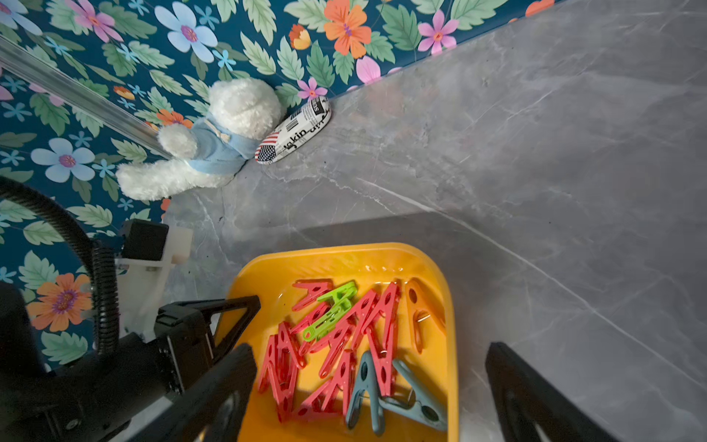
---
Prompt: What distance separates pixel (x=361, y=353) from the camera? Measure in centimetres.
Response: 23.1cm.

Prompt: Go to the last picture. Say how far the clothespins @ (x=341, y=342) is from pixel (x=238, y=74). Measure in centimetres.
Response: 46.7cm.

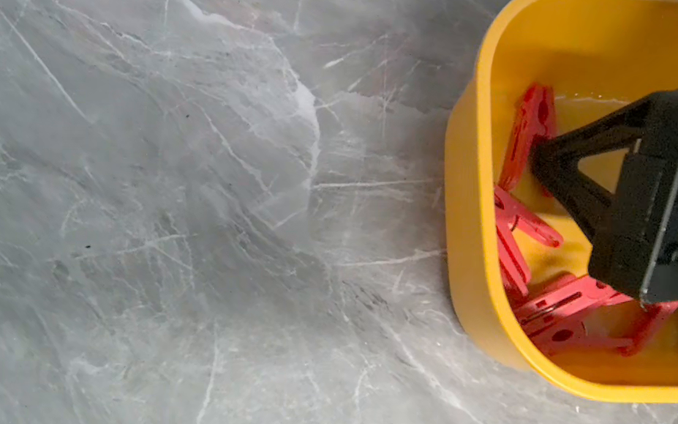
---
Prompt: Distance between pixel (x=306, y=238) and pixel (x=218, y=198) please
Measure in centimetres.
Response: 4.6cm.

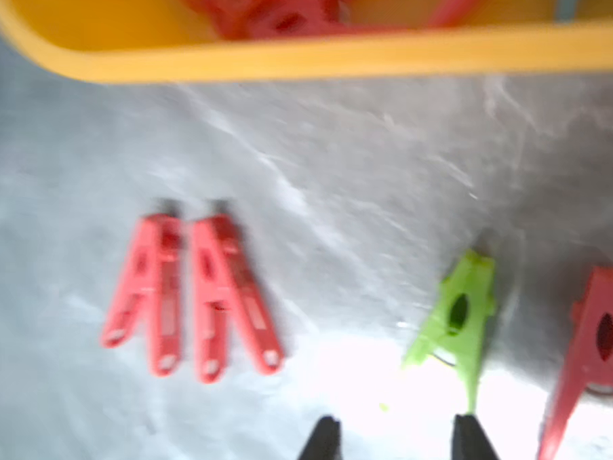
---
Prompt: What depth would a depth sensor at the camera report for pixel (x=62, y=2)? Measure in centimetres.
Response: 12.6cm.

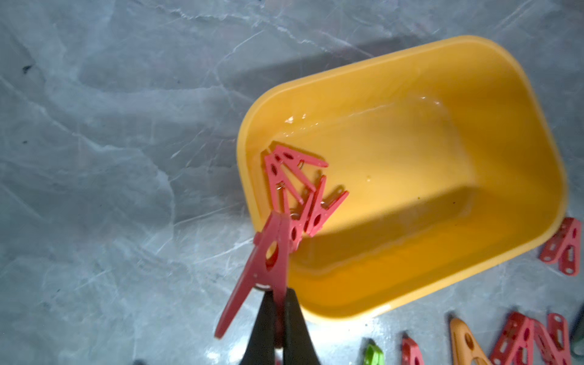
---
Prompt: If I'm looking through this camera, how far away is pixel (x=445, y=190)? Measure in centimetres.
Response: 21.8cm.

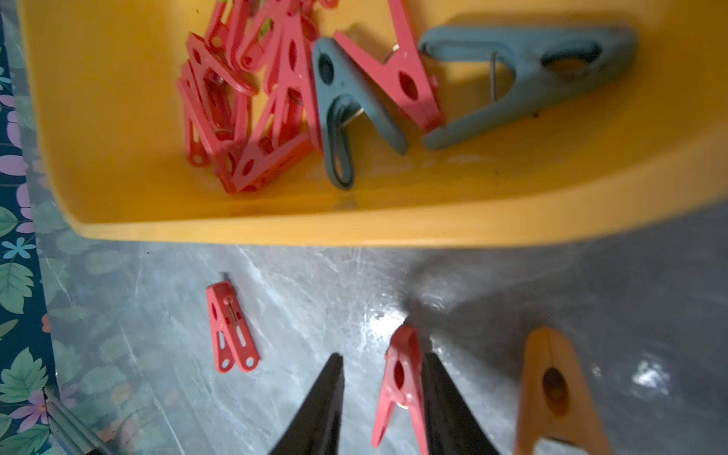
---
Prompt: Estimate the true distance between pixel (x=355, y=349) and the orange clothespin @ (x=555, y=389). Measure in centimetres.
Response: 8.2cm.

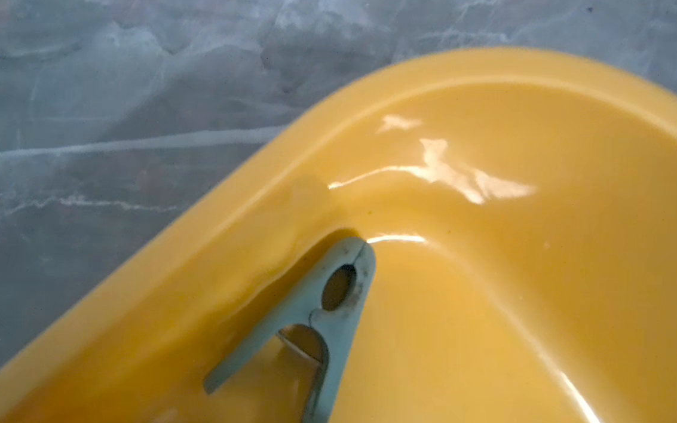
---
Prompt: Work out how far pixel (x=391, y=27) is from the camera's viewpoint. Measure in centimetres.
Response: 14.7cm.

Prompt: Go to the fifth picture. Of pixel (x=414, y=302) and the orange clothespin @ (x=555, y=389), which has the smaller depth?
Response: The orange clothespin @ (x=555, y=389).

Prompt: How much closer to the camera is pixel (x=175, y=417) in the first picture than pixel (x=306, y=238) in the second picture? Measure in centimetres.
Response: 17.7cm.

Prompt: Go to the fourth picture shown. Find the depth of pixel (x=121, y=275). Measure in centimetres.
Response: 18.5cm.

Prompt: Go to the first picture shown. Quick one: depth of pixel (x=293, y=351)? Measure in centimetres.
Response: 25.9cm.

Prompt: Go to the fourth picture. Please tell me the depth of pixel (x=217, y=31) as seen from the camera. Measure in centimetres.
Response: 22.4cm.

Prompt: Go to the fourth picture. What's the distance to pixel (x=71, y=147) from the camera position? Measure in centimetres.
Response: 19.5cm.

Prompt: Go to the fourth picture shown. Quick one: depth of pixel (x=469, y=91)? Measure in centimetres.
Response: 19.9cm.

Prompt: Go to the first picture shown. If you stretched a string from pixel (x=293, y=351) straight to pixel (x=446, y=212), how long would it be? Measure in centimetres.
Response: 21.1cm.

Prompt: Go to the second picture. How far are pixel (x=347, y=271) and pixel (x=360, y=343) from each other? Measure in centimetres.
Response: 3.4cm.

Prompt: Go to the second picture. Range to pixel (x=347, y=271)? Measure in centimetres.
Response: 24.2cm.

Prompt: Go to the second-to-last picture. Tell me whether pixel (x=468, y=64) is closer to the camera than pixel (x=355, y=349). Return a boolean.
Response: True

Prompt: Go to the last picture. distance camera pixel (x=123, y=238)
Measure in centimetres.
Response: 12.0cm.

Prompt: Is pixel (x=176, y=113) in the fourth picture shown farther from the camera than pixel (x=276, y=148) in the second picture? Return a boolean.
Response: False

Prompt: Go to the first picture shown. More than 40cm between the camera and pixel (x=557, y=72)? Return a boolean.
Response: False

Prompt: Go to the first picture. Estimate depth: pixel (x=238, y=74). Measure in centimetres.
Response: 45.6cm.

